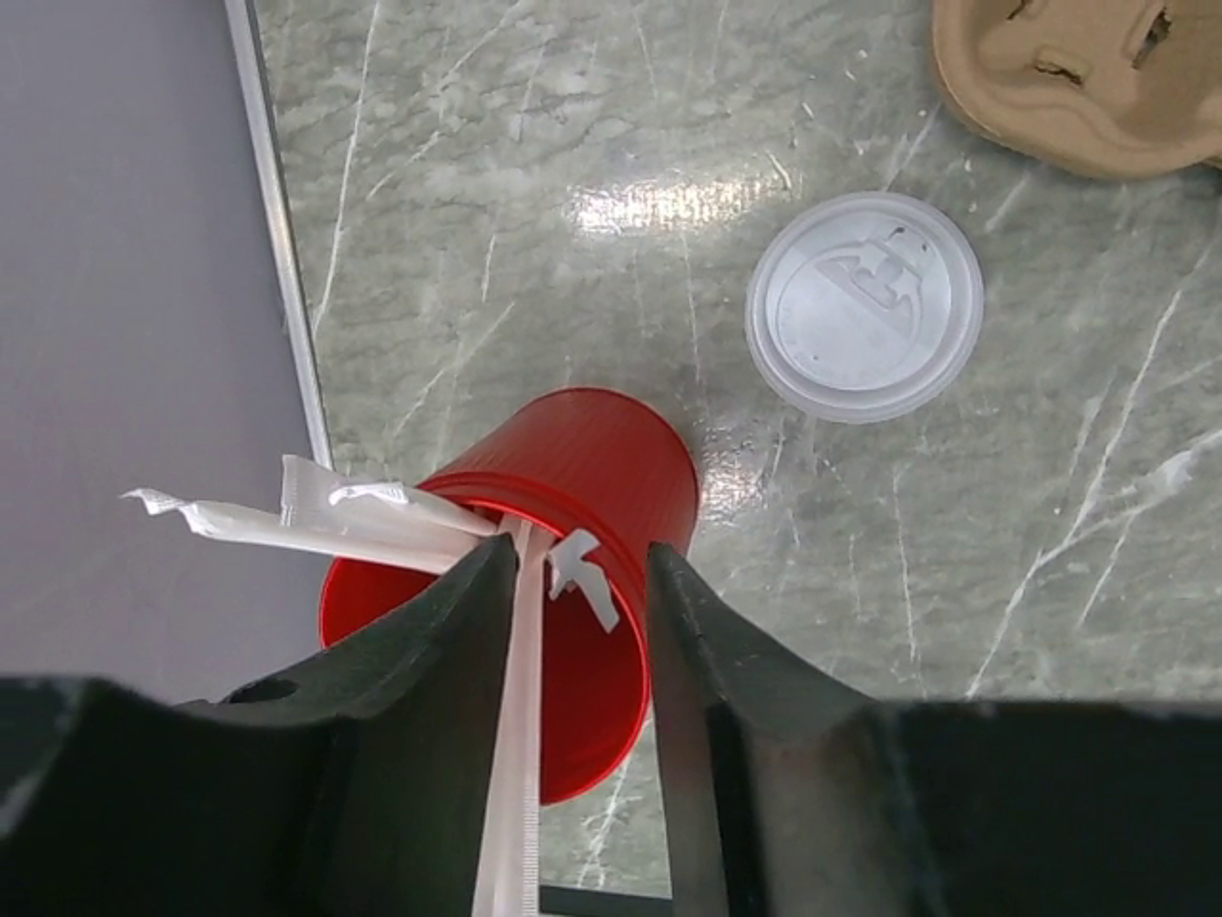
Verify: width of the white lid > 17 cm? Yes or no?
No

